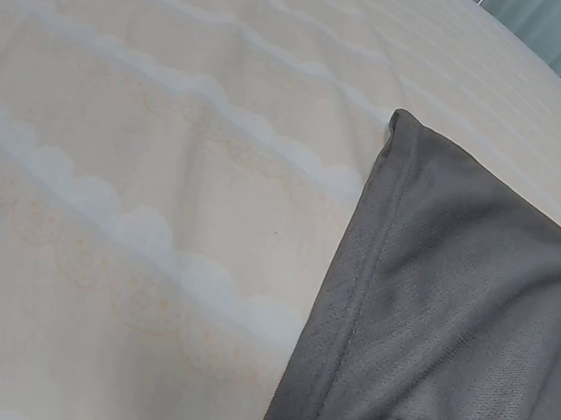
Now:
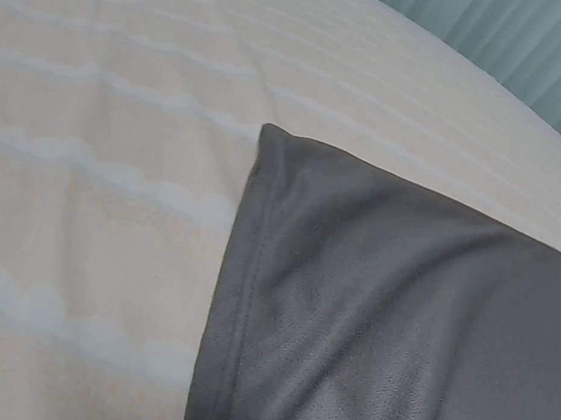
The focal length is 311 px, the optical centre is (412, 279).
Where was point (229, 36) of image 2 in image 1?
[361, 20]
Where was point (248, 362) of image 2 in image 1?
[356, 343]
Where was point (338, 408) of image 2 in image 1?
[435, 413]
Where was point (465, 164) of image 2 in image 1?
out of view
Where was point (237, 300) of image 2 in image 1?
[355, 277]
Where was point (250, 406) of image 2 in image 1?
[352, 389]
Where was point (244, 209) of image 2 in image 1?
[371, 187]
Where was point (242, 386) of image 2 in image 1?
[346, 367]
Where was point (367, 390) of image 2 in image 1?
[464, 399]
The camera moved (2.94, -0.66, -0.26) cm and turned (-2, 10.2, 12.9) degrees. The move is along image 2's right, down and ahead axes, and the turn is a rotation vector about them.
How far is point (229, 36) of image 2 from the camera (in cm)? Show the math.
In image 1: (361, 20)
Lens distortion: too large to triangulate
Estimated depth: about 23.5 cm
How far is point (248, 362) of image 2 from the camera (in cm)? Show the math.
In image 1: (356, 343)
Lens distortion: too large to triangulate
Estimated depth: about 11.1 cm
